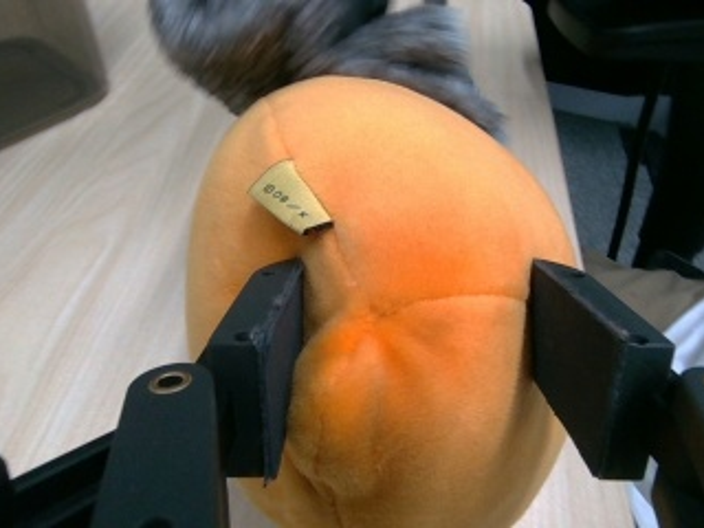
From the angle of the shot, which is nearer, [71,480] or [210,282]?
[71,480]

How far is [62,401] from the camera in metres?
0.186

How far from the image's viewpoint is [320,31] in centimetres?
14.1

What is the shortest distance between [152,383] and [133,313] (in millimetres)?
159

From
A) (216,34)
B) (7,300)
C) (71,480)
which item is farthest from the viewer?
(7,300)

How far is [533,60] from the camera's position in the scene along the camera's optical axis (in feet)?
1.165

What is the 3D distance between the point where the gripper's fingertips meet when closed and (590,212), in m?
1.226

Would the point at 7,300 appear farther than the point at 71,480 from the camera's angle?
Yes

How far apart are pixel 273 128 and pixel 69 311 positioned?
15.8cm

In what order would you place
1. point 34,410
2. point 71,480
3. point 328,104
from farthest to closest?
point 34,410 → point 328,104 → point 71,480

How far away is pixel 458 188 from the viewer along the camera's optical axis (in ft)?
0.306

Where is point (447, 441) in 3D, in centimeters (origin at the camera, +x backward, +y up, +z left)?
(-8.3, -3.1, -1.7)

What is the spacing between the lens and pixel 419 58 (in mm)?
144

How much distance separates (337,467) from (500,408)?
0.031 metres

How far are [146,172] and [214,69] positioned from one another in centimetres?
14.1

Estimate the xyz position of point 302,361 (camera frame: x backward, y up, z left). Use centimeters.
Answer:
(-9.0, -1.8, 0.9)

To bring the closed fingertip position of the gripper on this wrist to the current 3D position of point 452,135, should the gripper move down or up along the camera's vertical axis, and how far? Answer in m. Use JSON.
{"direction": "up", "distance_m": 0.034}

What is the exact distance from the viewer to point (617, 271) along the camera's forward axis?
0.349 m

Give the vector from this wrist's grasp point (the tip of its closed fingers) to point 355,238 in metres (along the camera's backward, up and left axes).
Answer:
(0.021, 0.012, 0.014)

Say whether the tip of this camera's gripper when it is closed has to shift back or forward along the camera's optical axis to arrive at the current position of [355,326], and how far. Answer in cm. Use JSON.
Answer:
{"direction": "back", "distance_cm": 2.4}

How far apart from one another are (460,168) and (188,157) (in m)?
0.220

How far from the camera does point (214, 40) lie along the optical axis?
5.57 inches

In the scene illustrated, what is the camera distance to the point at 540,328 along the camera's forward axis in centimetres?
9.2

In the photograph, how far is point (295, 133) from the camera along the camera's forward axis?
101 millimetres

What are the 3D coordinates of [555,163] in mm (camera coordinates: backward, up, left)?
(-279, 60, -122)

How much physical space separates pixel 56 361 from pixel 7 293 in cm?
4.7

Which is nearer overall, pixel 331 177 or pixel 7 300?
pixel 331 177
